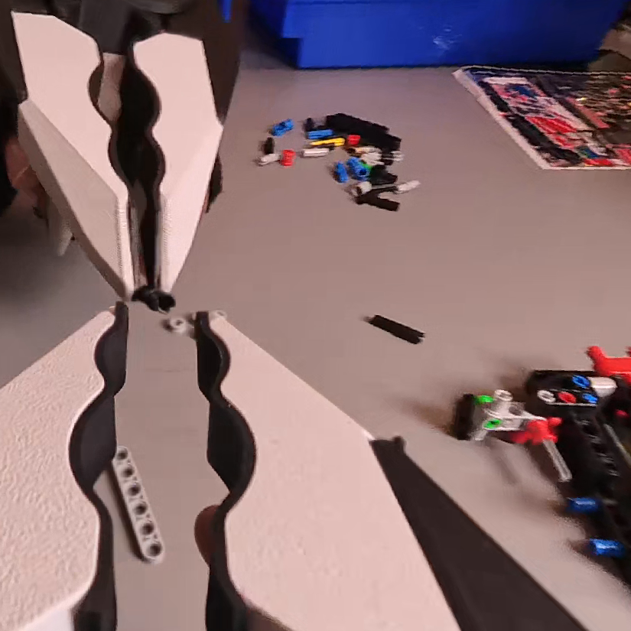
Operator: Which sits in front relative to the camera, the spot at (x=5, y=509) or the spot at (x=433, y=350)?
Robot: spot at (x=5, y=509)
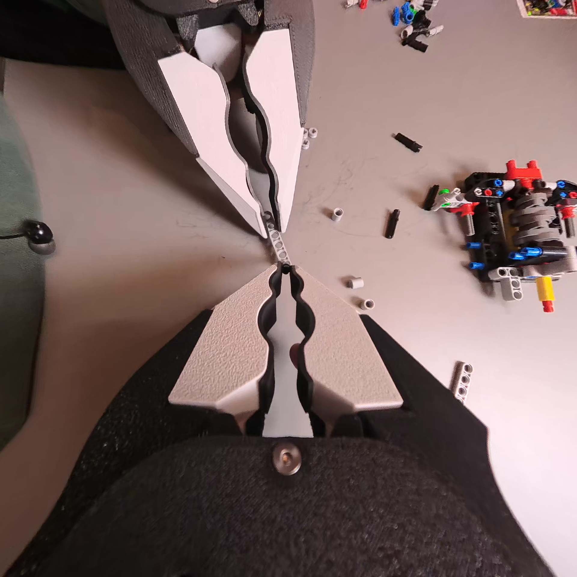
Operator: Which sits in front relative to the camera, the spot at (x=271, y=177) or the spot at (x=387, y=288)?
Robot: spot at (x=271, y=177)
